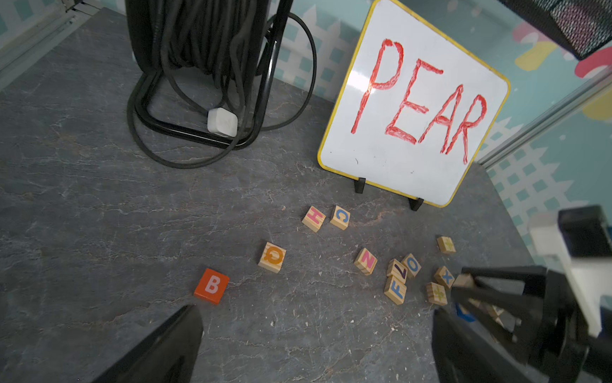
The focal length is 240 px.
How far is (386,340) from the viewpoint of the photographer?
1.155 ft

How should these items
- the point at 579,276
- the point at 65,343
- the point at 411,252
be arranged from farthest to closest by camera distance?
1. the point at 411,252
2. the point at 65,343
3. the point at 579,276

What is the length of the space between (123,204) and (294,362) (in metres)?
0.279

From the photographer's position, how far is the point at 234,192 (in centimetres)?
37.5

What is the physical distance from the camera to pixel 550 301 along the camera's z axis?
0.699 ft

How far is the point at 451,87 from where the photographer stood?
0.443 m

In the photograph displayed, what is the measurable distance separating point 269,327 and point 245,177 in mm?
211

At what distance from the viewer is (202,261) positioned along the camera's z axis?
0.308 metres

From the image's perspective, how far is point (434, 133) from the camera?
47.1cm

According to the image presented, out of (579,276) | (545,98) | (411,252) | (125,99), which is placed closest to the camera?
(579,276)

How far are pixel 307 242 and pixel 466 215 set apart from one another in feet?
1.563

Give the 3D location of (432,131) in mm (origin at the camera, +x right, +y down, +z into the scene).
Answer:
(257, -113, 470)

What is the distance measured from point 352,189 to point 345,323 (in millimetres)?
234

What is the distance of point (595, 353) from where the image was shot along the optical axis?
195mm

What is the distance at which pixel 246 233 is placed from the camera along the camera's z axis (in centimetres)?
34.9

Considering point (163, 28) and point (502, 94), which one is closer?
point (163, 28)

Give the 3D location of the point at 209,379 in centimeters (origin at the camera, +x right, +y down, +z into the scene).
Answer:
(-10.0, 18.3, 25.4)

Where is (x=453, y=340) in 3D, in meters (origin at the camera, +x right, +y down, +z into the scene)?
(0.049, 0.046, 0.079)

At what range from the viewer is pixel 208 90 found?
1.505ft

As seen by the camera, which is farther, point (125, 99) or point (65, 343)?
point (125, 99)

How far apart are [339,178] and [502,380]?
0.430 m

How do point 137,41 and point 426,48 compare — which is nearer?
point 137,41

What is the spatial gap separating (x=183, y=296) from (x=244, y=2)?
1.043 ft
